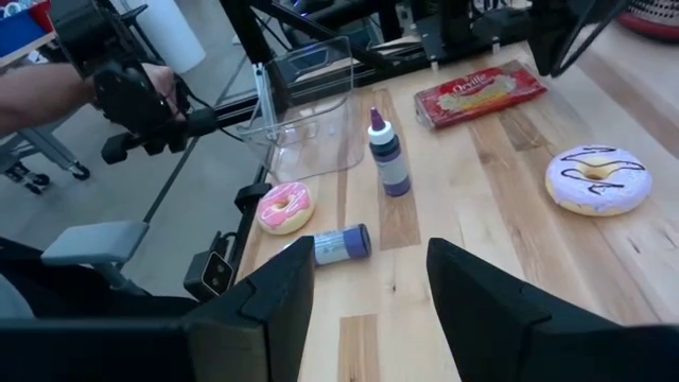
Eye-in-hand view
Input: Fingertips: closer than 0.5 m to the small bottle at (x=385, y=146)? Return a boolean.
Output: true
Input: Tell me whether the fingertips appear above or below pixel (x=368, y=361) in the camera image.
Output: above
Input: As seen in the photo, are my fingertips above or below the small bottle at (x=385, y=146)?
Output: below
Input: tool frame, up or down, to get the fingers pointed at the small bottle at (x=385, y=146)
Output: down
